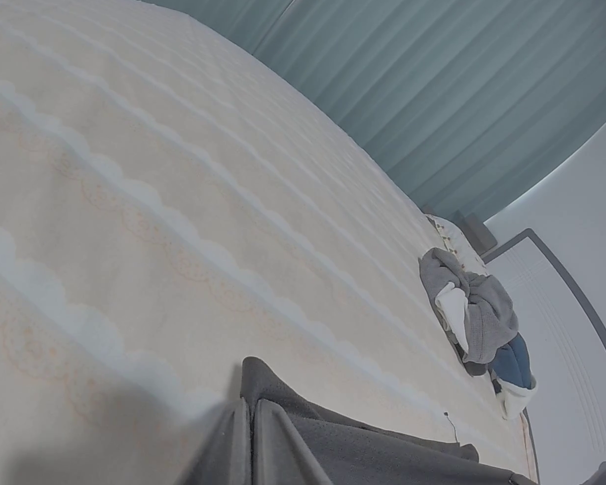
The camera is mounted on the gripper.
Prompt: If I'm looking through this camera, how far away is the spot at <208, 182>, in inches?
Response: about 7 inches

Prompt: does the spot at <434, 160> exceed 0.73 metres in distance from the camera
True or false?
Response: true

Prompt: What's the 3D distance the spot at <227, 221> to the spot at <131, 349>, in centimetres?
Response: about 10 centimetres

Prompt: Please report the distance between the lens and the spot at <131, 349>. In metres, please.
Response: about 0.08 metres

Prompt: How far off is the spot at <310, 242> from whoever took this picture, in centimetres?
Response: about 23 centimetres

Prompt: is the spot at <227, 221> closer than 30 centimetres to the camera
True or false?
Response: true

